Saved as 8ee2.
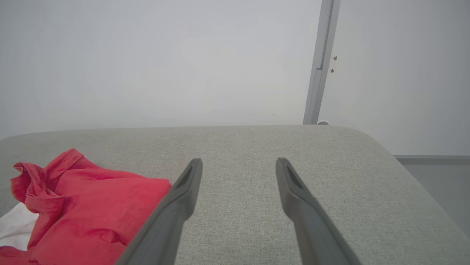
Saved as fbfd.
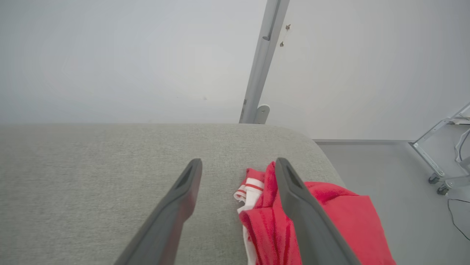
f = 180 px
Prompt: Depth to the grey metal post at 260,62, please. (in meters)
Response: 0.468

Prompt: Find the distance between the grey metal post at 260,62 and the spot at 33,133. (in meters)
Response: 0.464

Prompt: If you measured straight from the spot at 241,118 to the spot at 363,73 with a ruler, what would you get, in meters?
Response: 0.420

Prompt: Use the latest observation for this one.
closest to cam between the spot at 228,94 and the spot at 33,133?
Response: spot at 33,133

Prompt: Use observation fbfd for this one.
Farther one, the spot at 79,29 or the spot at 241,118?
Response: spot at 241,118

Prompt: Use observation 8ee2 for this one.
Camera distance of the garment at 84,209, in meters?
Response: 0.188

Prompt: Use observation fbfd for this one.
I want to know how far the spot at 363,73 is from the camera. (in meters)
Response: 0.573

